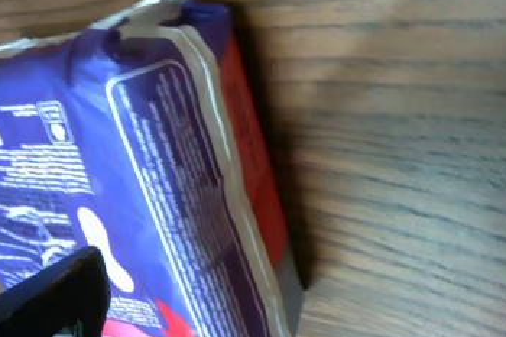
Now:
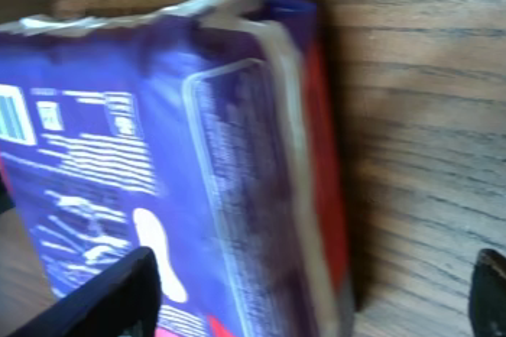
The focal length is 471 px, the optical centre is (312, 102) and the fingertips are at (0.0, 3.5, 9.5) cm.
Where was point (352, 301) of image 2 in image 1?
[297, 279]
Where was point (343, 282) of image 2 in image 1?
[284, 260]
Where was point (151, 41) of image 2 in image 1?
[74, 53]
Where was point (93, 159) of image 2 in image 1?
[34, 168]
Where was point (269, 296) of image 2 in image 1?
[208, 274]
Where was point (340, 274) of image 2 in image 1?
[278, 251]
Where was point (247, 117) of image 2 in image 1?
[168, 113]
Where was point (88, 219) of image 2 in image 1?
[37, 225]
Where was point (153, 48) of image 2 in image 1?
[76, 59]
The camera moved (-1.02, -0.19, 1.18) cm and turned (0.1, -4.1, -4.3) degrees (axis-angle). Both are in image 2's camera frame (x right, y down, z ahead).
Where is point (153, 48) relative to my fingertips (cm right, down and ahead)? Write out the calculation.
Match in image 1: (76, 59)
Lens distortion: small, but there's too little parallax to triangulate reliably
Depth: about 10.4 cm
Right of the camera = (x - centre x) * depth / focal length = (153 - 312) * 10.4 / 471 = -3.5 cm
Down from the camera = (y - centre y) * depth / focal length = (48 - 102) * 10.4 / 471 = -1.2 cm
Offset = (right, down, depth) - fingertips = (-3.5, -1.2, 10.4) - (0.0, 3.5, 9.5) = (-3.5, -4.7, 0.9) cm
Between the fingers? no
